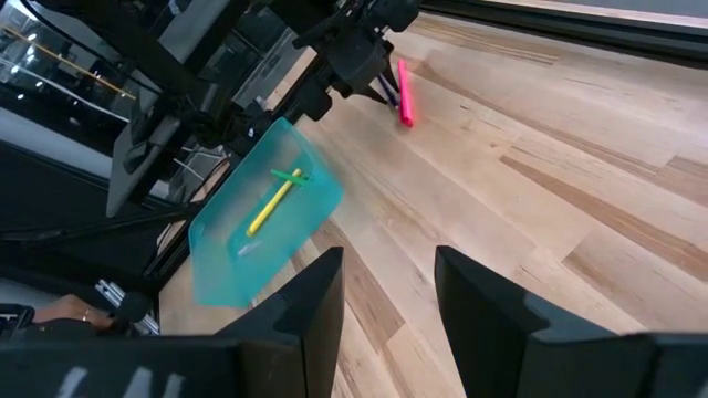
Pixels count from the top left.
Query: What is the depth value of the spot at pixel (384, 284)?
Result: Depth: 15 inches.
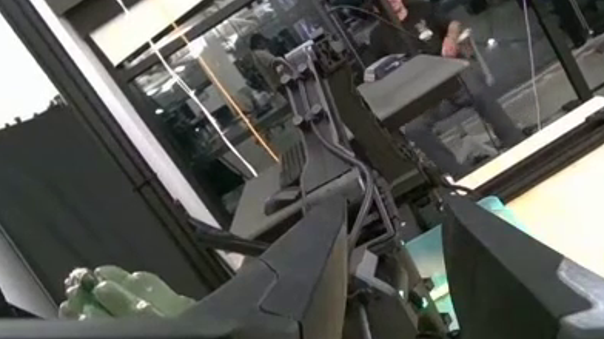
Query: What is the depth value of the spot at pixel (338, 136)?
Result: Depth: 20 inches.
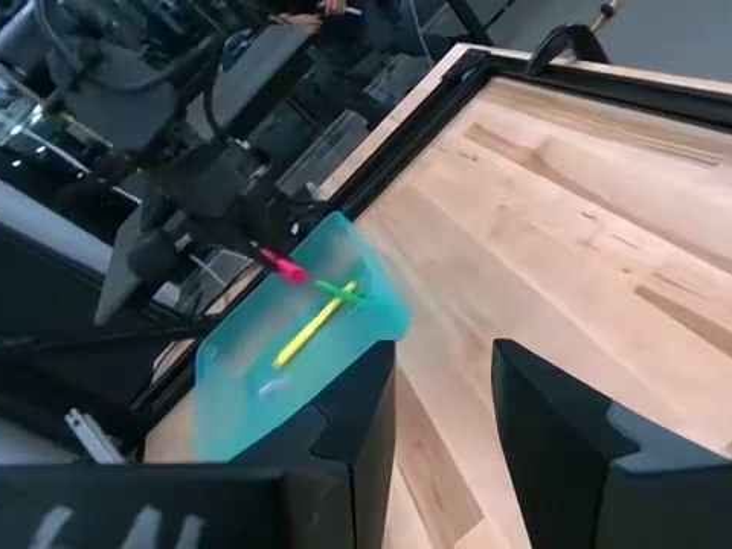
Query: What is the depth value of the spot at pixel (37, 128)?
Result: Depth: 132 inches.
